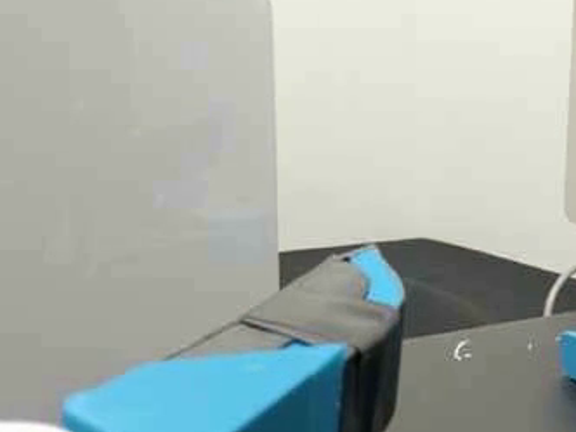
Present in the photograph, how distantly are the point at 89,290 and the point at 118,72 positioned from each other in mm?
120

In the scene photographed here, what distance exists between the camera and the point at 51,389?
414 millimetres

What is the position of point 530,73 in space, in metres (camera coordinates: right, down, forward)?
(0.381, -0.225, 1.236)

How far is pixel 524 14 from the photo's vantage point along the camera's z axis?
1231mm

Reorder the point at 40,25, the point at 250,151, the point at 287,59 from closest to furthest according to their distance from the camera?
1. the point at 40,25
2. the point at 250,151
3. the point at 287,59

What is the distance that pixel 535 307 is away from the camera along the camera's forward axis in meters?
1.099

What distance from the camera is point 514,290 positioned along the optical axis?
46.55 inches

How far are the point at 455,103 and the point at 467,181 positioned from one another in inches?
5.49

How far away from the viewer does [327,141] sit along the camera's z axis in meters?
1.387

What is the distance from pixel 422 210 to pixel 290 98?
1.125 ft

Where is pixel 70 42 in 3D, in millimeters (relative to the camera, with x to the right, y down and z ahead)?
(-113, -90, 396)

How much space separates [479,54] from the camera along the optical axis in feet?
4.320

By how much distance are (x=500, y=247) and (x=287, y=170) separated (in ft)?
1.263

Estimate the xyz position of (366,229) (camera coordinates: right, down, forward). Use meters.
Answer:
(0.148, 0.026, 1.457)

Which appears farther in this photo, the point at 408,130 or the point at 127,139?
the point at 408,130

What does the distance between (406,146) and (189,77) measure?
3.515ft

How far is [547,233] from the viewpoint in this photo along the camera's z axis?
1.253m

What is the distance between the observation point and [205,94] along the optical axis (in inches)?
17.47

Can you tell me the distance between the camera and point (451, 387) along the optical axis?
1.516 ft

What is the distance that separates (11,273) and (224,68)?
16.5cm

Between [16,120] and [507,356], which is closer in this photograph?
[16,120]

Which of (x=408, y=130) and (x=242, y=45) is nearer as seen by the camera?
(x=242, y=45)

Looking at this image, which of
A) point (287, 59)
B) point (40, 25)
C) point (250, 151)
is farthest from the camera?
point (287, 59)
